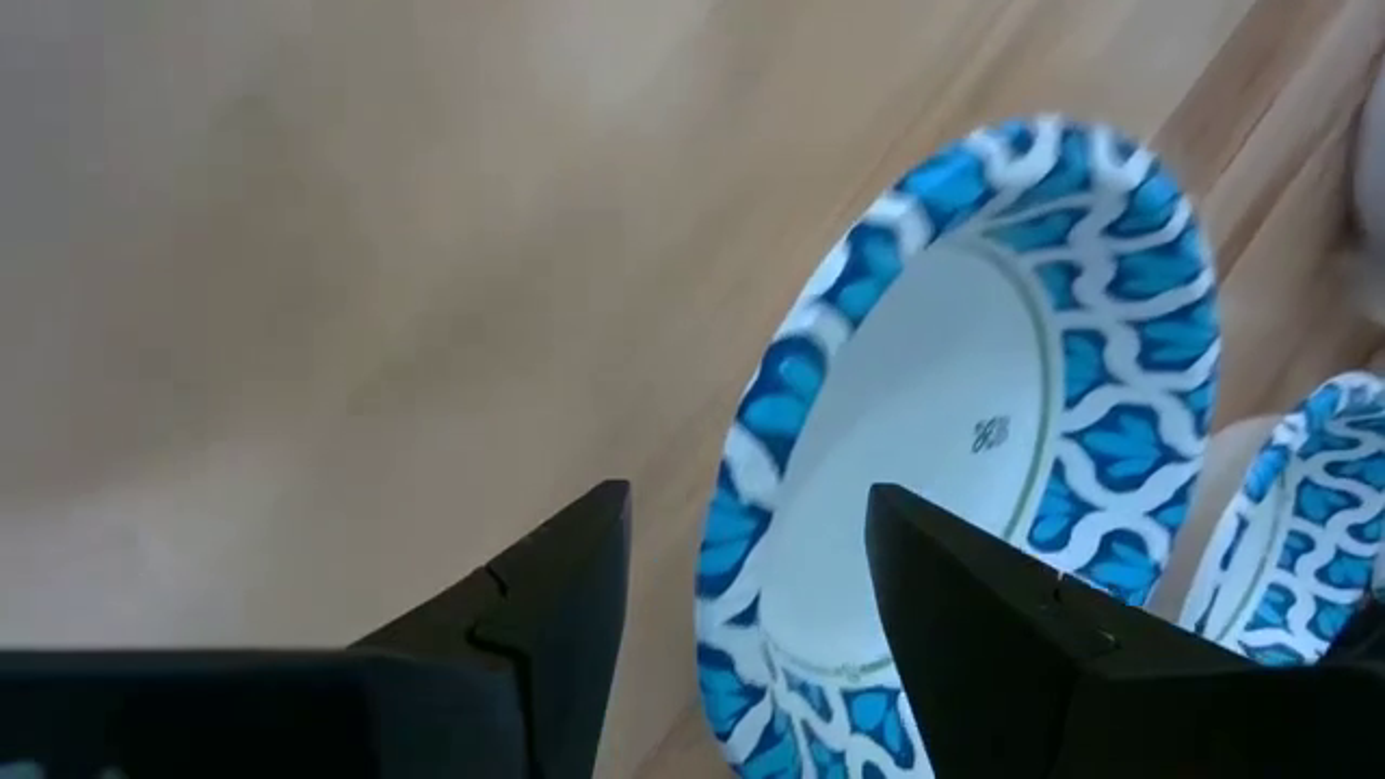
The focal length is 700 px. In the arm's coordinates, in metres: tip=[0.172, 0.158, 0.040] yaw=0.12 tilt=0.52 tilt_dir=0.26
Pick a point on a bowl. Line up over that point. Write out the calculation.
Bowl: at (987, 368)
Spot straight below the gripper: (609, 415)
Error right in the image: about 0.119 m
Error up in the image: about -0.001 m
Image right, in the arm's axes = (cos(yaw), sin(yaw)) = (cos(0.12), sin(0.12)) = (0.993, 0.120)
Image up, in the arm's axes = (-sin(yaw), cos(yaw)) = (-0.120, 0.993)
Move = error right * image right + error up * image up = 0.119 * (0.993, 0.120) + (-0.001) * (-0.120, 0.993) = (0.118, 0.013) m
Target = tip + move = (0.172, 0.158) + (0.118, 0.013) = (0.290, 0.171) m
Distance to move = sqrt(0.118^2 + 0.013^2) = 0.119 m
Already lined up (within 0.02 m)? 0.119 >= 0.02, so no
